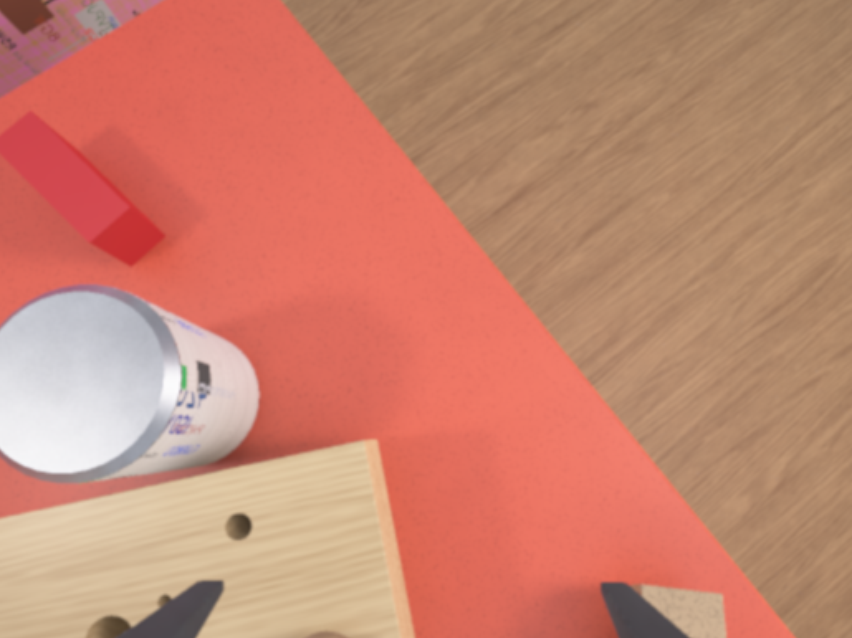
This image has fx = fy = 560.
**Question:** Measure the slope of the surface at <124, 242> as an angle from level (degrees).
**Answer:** 90°

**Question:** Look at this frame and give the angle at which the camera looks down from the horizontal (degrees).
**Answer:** 78°

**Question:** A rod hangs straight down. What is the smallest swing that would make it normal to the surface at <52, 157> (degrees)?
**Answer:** 0°

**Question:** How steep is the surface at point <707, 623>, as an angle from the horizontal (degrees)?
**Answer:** 15°

